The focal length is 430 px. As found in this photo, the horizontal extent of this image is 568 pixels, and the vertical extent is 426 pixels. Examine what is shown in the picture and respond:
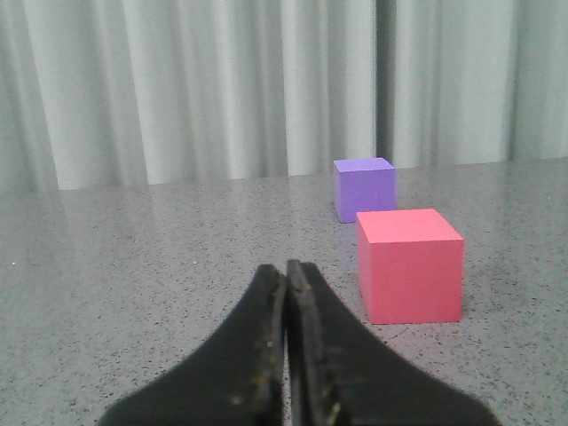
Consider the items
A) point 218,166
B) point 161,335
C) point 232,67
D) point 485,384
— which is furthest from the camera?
point 218,166

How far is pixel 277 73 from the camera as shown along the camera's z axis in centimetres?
69.1

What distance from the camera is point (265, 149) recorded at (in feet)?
2.406

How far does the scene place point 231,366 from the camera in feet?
0.227

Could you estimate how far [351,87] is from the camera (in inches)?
27.06

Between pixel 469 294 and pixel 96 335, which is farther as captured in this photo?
pixel 469 294

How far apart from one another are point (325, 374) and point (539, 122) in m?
0.792

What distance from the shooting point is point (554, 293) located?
0.321 metres

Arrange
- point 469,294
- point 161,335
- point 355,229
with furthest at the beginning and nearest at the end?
point 355,229 → point 469,294 → point 161,335

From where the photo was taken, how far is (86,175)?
2.327 ft

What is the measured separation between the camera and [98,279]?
1.289 ft

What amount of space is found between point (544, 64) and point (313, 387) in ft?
2.569

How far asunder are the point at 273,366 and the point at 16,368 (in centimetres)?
27.7

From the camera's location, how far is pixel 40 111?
0.676m

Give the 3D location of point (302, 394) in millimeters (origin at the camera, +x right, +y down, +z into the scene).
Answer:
(3, 40, 88)

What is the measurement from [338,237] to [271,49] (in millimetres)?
366

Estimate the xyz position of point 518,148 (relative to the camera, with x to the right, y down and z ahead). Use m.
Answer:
(0.400, -0.076, 0.750)

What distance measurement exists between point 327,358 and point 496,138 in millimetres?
725

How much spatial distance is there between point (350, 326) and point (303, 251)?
0.336 meters

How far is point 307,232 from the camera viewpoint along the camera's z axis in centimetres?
46.8

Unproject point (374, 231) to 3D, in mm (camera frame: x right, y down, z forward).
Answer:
(61, 26, 299)

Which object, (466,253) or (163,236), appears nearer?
(466,253)

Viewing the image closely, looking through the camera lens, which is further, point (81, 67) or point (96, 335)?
point (81, 67)
